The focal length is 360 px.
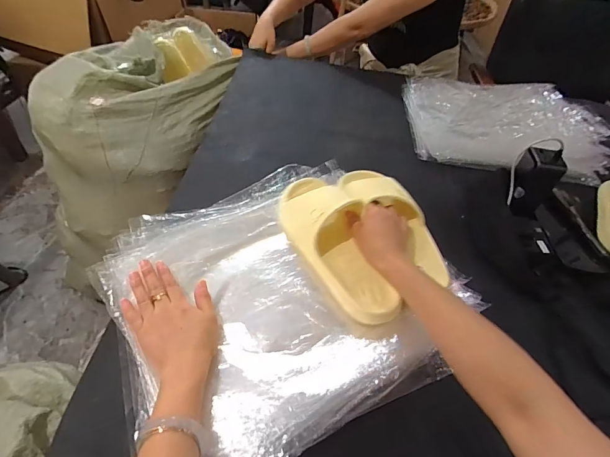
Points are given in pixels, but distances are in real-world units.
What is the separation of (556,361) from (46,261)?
1.65 m

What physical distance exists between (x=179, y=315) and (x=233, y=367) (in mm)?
88

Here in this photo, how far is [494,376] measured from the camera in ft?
1.14

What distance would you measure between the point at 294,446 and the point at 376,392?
4.39 inches

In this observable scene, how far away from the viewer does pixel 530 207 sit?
608 millimetres

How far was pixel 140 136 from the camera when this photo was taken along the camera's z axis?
3.055ft

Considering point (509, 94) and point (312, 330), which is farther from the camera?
point (509, 94)

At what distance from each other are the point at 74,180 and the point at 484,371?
3.380 feet

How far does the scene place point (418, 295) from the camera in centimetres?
42.1

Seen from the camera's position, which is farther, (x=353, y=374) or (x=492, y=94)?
(x=492, y=94)

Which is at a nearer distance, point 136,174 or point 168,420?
point 168,420

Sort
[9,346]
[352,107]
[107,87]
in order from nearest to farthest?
[352,107] → [107,87] → [9,346]

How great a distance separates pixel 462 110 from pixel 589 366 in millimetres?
627

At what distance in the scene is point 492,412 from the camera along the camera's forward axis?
34.6 centimetres

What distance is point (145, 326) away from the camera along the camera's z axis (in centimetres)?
42.2

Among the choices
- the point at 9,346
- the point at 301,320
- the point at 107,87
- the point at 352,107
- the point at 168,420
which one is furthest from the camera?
the point at 9,346

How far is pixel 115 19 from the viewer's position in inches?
63.86

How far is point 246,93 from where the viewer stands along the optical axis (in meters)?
0.86

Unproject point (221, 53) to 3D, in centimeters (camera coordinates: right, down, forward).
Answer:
(-29.2, -61.2, 125.4)

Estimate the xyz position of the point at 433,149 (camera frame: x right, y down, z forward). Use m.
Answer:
(0.271, -0.165, 0.754)

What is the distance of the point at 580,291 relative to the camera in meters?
0.55

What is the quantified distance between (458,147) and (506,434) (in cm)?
57.4

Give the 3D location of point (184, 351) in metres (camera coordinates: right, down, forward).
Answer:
(-0.132, 0.134, 0.391)
